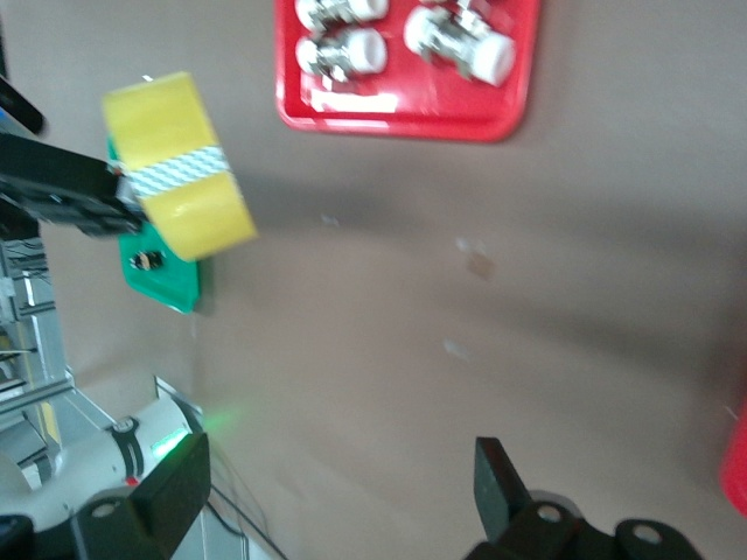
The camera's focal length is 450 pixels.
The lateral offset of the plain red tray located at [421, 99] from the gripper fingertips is 64 millimetres right.
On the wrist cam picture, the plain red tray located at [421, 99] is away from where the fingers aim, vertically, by 221 millimetres up.
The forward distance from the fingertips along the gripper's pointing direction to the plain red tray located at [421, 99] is 360 millimetres.
